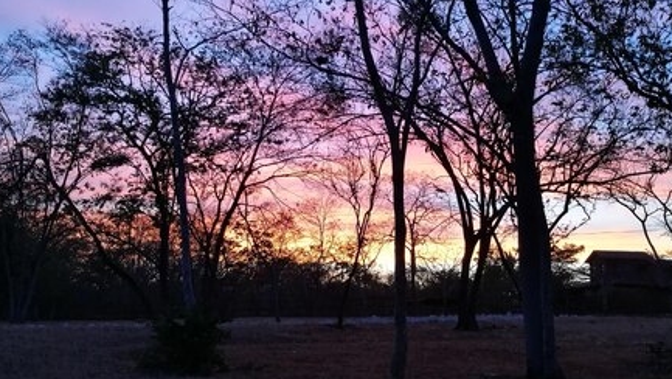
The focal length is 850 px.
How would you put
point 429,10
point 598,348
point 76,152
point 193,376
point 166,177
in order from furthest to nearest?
1. point 76,152
2. point 166,177
3. point 598,348
4. point 193,376
5. point 429,10

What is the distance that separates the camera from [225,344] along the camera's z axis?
20993mm

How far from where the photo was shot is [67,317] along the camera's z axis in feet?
182

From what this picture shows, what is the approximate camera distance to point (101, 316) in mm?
53581

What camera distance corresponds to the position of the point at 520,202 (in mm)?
12200

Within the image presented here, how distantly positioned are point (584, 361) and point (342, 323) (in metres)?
15.8

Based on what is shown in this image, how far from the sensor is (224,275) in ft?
116

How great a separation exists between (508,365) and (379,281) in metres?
47.9

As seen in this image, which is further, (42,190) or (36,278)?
(36,278)

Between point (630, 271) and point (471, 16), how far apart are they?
199ft

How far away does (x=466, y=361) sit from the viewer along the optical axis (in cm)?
1660

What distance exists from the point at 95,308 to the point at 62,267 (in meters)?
3.37

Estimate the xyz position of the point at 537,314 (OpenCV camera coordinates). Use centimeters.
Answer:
(289, 179, 1229)

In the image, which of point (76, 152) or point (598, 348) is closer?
point (598, 348)

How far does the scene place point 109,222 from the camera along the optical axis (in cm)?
3275

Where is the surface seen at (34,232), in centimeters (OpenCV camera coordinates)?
(-1708, 242, 4847)

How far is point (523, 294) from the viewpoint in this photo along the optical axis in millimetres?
12468

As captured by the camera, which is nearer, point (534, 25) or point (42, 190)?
point (534, 25)

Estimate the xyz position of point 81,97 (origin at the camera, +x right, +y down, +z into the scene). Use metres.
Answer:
(-7.22, -2.62, 24.13)

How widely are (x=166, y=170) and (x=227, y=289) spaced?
21.5m

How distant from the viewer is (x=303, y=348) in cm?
1961

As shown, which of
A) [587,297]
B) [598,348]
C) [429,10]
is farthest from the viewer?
[587,297]

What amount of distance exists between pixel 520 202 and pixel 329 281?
4452cm
